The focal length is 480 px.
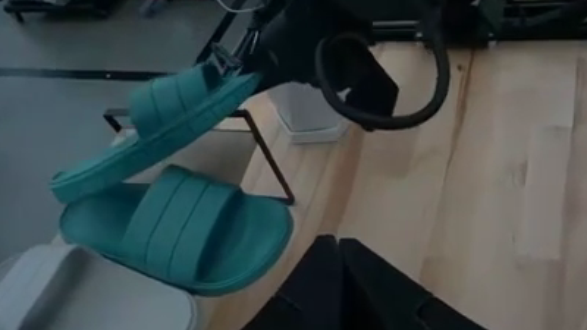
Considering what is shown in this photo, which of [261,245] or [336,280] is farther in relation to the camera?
[261,245]

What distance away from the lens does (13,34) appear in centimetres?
322.0

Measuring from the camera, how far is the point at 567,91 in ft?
2.07

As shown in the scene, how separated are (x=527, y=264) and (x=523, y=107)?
0.23 m

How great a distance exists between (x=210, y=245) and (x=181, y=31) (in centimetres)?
245.5

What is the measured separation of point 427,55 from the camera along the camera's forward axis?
29.68 inches

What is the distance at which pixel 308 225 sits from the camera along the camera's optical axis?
2.025 feet

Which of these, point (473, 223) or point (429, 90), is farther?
point (429, 90)

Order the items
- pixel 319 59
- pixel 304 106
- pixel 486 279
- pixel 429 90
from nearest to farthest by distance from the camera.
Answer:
pixel 319 59
pixel 486 279
pixel 304 106
pixel 429 90

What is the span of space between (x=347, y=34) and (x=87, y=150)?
2.13m

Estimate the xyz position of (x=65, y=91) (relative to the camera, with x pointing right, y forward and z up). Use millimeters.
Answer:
(-1240, 2588, 397)

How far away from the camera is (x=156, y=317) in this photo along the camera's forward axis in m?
0.38

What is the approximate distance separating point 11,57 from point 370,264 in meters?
3.51

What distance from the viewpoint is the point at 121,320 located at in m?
0.39

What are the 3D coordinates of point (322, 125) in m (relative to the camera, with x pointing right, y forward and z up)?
(0.041, 0.677, 0.055)

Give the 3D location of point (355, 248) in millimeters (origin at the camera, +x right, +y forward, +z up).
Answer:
(13, 97, -17)

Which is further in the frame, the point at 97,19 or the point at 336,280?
the point at 97,19

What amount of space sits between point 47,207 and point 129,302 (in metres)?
1.89

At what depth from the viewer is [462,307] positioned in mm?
494

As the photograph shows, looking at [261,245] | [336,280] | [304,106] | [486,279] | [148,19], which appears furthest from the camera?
[148,19]

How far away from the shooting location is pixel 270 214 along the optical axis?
0.42m

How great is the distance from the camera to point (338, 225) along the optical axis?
604 millimetres

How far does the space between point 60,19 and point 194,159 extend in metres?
3.13
